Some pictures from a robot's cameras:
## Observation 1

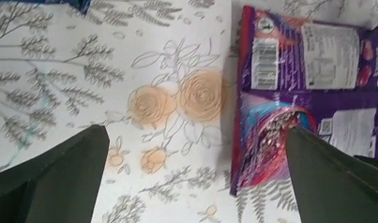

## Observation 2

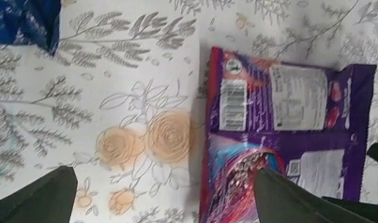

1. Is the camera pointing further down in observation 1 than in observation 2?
yes
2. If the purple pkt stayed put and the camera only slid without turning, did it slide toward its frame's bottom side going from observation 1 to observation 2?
no
